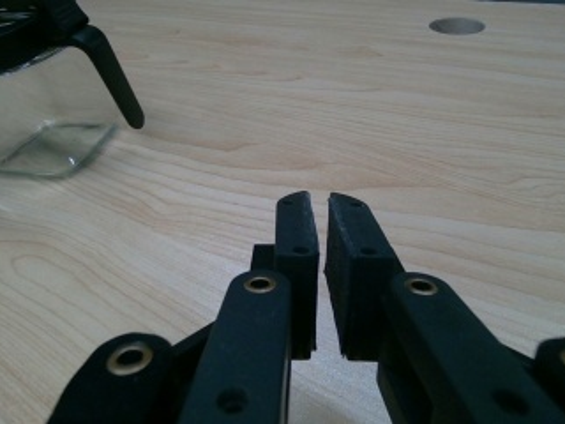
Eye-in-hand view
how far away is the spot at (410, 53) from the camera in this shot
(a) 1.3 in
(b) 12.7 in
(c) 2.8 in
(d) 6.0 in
(b) 12.7 in

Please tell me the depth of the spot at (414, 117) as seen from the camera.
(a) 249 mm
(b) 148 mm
(a) 249 mm

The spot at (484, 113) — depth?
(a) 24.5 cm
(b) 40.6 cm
(a) 24.5 cm

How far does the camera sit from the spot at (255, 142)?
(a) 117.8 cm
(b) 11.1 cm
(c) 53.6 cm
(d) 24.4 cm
(d) 24.4 cm

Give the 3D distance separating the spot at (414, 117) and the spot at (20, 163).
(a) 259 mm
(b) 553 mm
(a) 259 mm

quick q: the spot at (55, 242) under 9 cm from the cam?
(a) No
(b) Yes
(a) No

